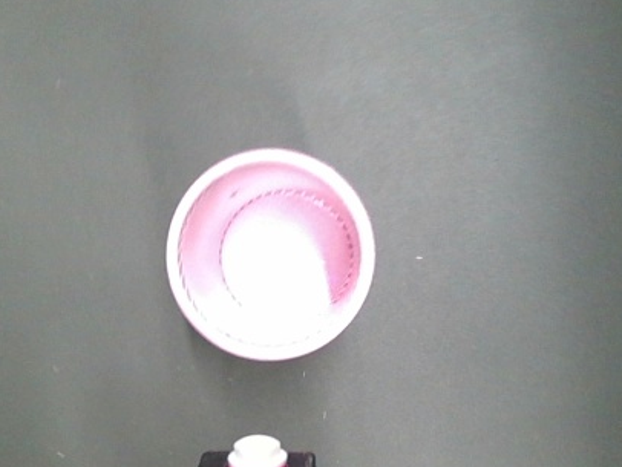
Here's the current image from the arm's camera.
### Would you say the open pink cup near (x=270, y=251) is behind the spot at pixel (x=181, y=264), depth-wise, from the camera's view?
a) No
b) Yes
b

